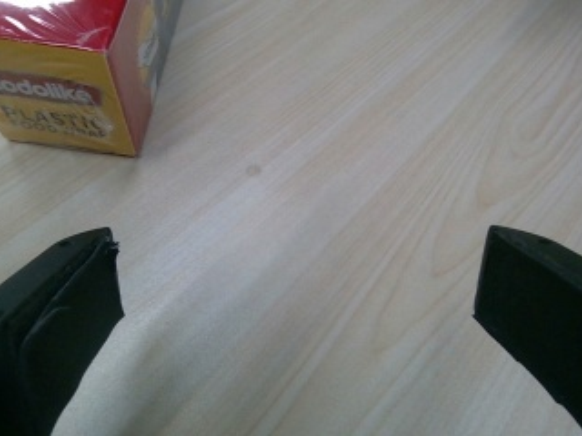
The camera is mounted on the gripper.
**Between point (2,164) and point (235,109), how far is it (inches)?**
3.7 inches

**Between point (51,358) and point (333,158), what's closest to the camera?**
Point (51,358)

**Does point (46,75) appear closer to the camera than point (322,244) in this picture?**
Yep

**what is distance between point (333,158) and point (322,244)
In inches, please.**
1.6 inches

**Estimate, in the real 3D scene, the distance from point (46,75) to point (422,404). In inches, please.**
6.4 inches

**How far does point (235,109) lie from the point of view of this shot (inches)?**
6.8 inches

